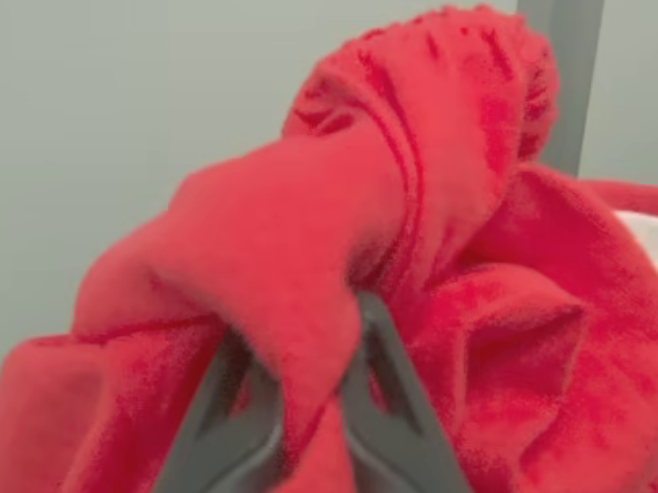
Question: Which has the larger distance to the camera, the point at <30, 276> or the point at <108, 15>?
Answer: Measured from the camera, the farther of the point at <30, 276> and the point at <108, 15> is the point at <30, 276>.

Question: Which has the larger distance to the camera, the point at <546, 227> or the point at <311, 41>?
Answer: Measured from the camera, the farther of the point at <546, 227> and the point at <311, 41> is the point at <311, 41>.

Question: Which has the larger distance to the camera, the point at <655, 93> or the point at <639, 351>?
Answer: Measured from the camera, the farther of the point at <655, 93> and the point at <639, 351> is the point at <655, 93>.

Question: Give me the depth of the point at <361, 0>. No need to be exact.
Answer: Seen from the camera, the point at <361, 0> lies at a depth of 57 cm.

